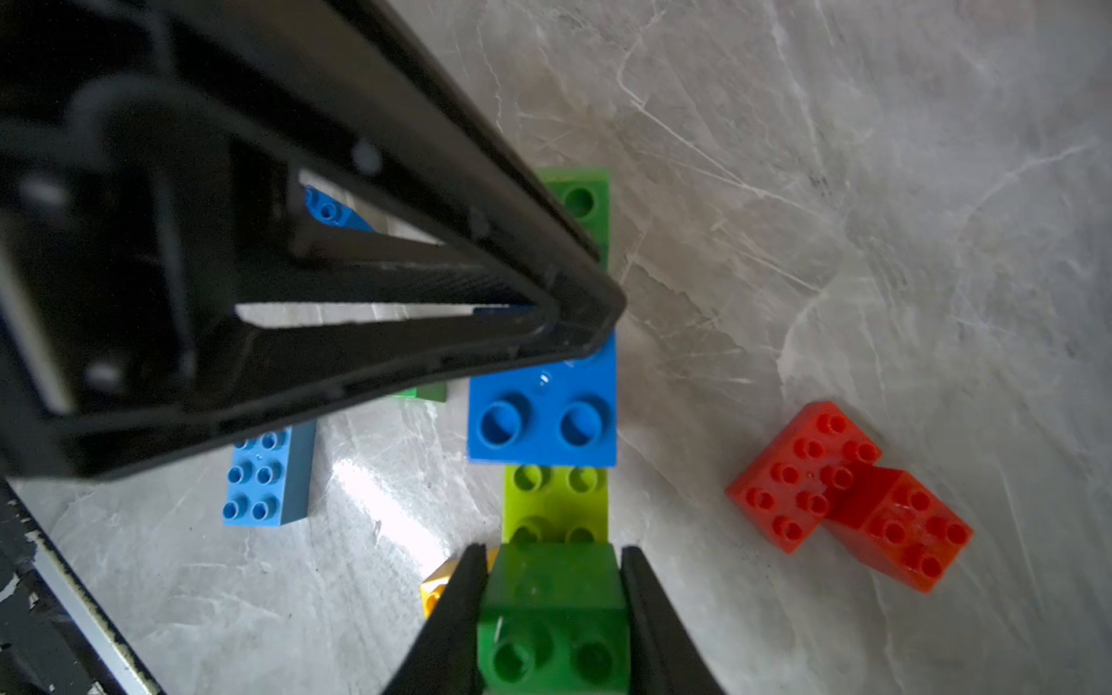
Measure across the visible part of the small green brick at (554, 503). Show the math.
Real span ≈ 2.8 cm
Edges: (503, 503), (608, 504)
Span in the image = √((608 − 503)² + (504 − 503)²) = 105 px
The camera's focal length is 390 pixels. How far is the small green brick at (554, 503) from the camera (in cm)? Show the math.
Depth = focal length × real span ÷ span in the image = 390 × 2.8 ÷ 105 = 10.4 cm
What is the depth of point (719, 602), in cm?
19.2
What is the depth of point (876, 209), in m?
0.22
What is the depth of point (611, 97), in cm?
24.8
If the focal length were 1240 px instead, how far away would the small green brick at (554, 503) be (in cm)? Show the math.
Depth = focal length × real span ÷ span in the image = 1240 × 2.8 ÷ 105 = 33.1 cm
